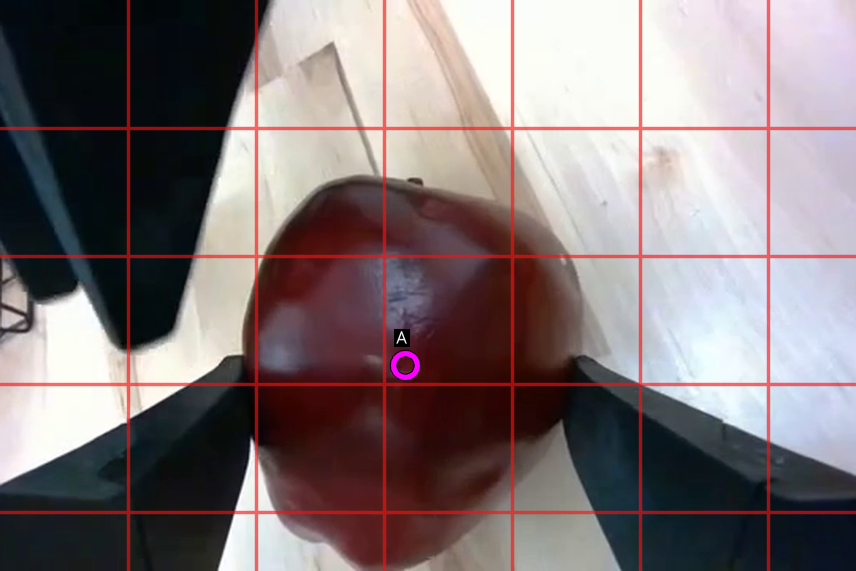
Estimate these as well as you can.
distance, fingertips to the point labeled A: 2.6 cm
